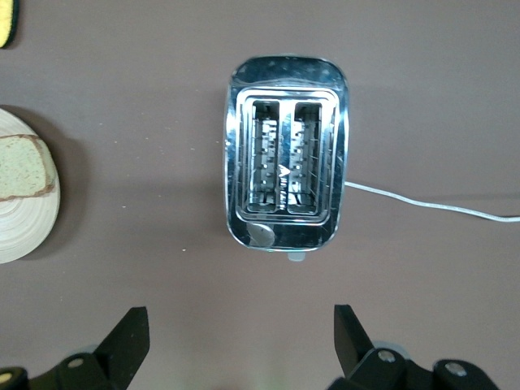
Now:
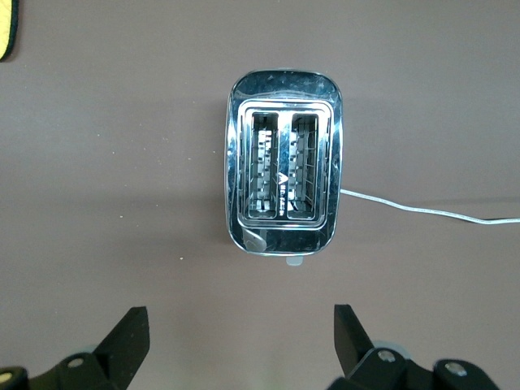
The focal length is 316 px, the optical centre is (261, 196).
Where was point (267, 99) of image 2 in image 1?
[268, 87]
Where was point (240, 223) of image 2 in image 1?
[238, 217]
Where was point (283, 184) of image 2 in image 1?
[283, 177]
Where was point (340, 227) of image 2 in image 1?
[347, 221]
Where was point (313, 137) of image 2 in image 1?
[318, 127]
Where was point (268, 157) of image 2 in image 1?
[272, 148]
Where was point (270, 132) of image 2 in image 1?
[275, 122]
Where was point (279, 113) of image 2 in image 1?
[281, 102]
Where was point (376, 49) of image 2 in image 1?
[389, 33]
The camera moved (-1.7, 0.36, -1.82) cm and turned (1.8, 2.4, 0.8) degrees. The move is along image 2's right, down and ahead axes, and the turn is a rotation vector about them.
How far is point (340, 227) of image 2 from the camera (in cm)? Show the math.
Match in image 1: (347, 221)
Lens distortion: small
With the camera's turn undone = (347, 221) rotated by (-1.8, -2.4, -0.8) degrees = (334, 230)
Parallax in x = 334 - 340 = -6 px, too small to triangulate
Depth by eye ~ 61.6 cm
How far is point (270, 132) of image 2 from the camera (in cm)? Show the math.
Match in image 1: (275, 122)
Lens distortion: small
With the camera's turn undone = (275, 122) rotated by (-1.8, -2.4, -0.8) degrees = (261, 132)
Parallax in x = 261 - 270 = -9 px, too small to triangulate
Depth by eye ~ 51.9 cm
